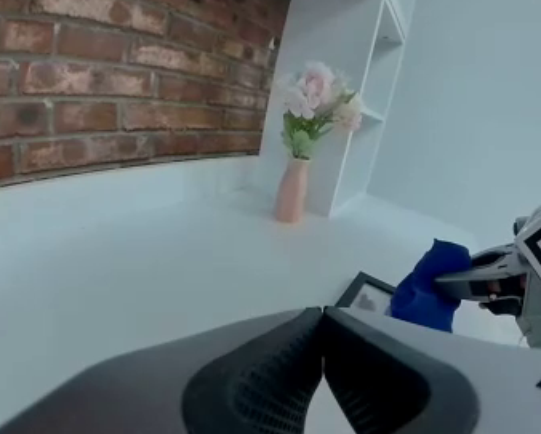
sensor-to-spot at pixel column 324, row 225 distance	500 millimeters.
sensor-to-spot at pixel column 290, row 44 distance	474 millimeters.
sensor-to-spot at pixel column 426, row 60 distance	529 millimeters.
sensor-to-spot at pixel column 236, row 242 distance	394 millimeters.
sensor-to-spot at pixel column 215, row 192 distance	549 millimeters.
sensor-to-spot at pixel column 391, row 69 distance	567 millimeters.
